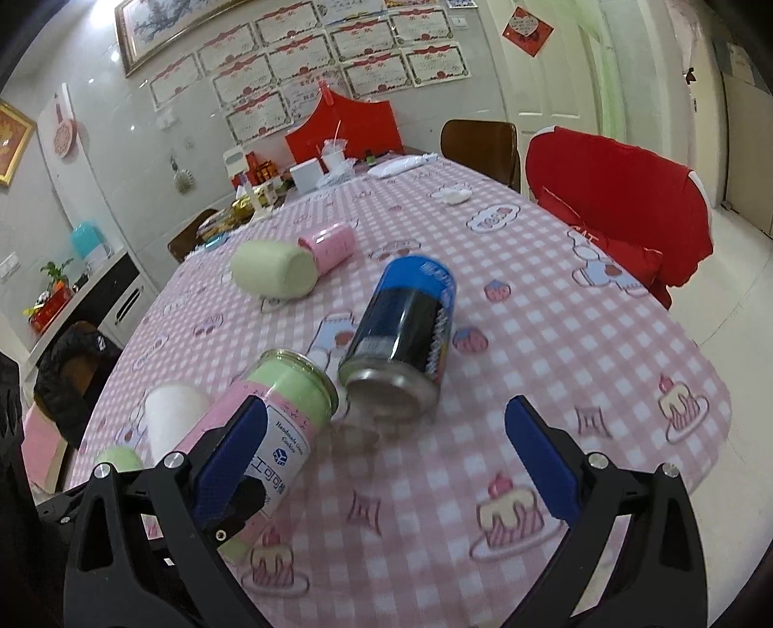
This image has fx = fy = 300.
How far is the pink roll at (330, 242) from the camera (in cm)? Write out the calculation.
Physical size ≈ 5.0 cm
Endpoints: (321, 229), (342, 261)
Size in the image = √((342 − 321)² + (261 − 229)²) = 38 px
Depth = focal length × physical size ÷ size in the image = 300 × 5.0 ÷ 38 = 39.5 cm
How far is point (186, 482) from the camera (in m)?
0.060
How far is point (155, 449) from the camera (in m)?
0.163
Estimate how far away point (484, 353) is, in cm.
22.3
